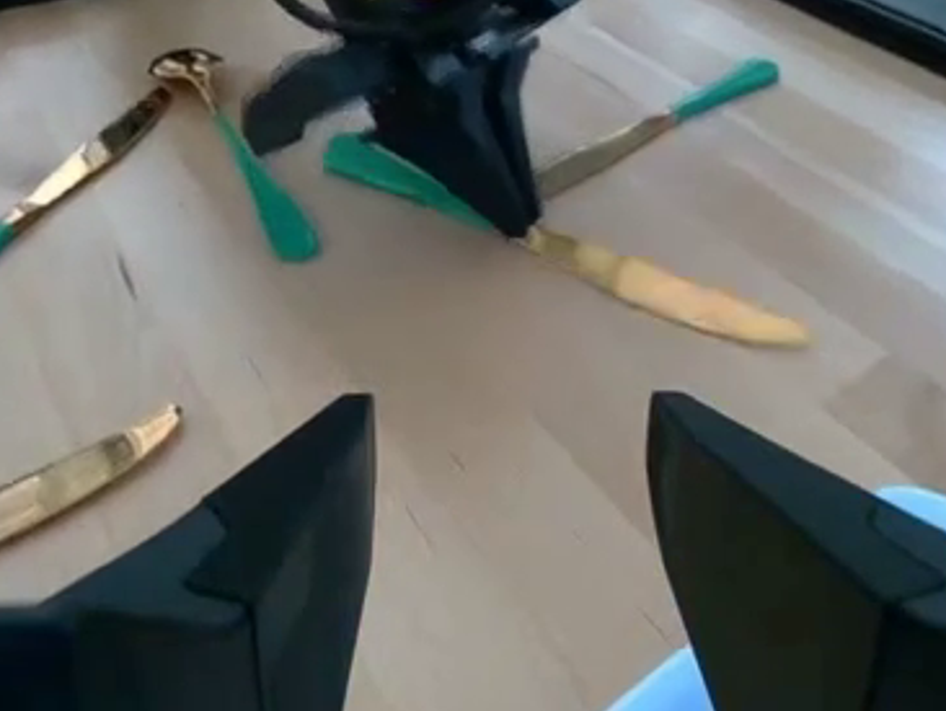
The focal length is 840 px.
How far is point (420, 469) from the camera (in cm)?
28.1
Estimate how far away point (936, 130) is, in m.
0.46
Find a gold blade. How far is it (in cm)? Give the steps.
Pixel: (621, 275)
Edges: (528, 238), (793, 346)
Apparent size = sqrt((793 - 528)^2 + (346 - 238)^2) = 286 px
Real size: about 11.8 cm
Distance = focal length * real size / apparent size = 840 * 11.8 / 286 = 34.7 cm
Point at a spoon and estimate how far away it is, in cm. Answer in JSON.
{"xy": [184, 65], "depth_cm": 45.6}
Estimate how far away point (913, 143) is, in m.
0.45
